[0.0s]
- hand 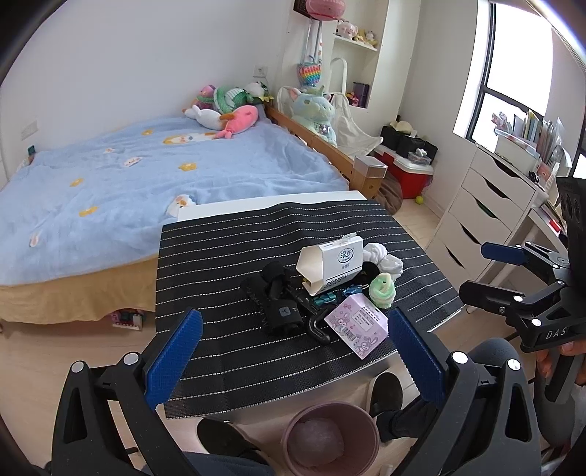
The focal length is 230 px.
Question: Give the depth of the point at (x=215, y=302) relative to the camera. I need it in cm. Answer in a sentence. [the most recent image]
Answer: The point at (x=215, y=302) appears at a camera distance of 25.0 cm.

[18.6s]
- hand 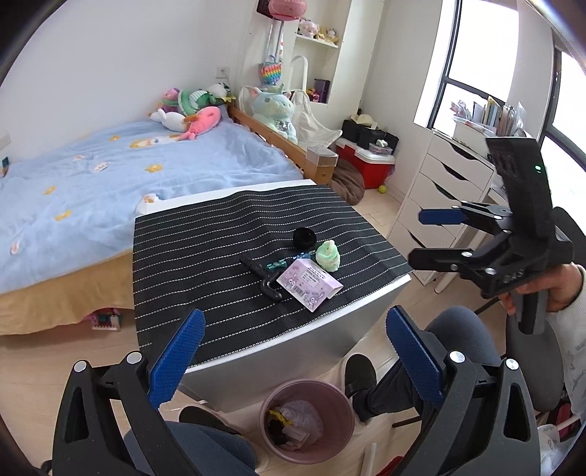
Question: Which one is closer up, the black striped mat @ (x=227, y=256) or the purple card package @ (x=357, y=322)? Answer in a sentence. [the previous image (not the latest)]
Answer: Comparing the black striped mat @ (x=227, y=256) and the purple card package @ (x=357, y=322), the smaller distance from the camera belongs to the purple card package.

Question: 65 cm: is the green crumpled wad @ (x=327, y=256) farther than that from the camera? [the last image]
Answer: No.

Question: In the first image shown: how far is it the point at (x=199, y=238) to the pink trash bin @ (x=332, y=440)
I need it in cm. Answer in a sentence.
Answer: The segment joining the point at (x=199, y=238) and the pink trash bin @ (x=332, y=440) has a length of 60.9 cm.

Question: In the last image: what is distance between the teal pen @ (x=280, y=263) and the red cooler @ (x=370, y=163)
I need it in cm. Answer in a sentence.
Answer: The teal pen @ (x=280, y=263) and the red cooler @ (x=370, y=163) sit about 146.3 cm from each other.

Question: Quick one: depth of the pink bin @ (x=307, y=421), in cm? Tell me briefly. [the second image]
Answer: The depth of the pink bin @ (x=307, y=421) is 49.9 cm.

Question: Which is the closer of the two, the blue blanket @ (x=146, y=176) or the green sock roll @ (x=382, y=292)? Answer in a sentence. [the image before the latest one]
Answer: Looking at the blue blanket @ (x=146, y=176) and the green sock roll @ (x=382, y=292), what sits nearer the lens is the green sock roll.

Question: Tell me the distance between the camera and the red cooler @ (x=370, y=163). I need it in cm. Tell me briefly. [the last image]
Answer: The depth of the red cooler @ (x=370, y=163) is 150.0 cm.

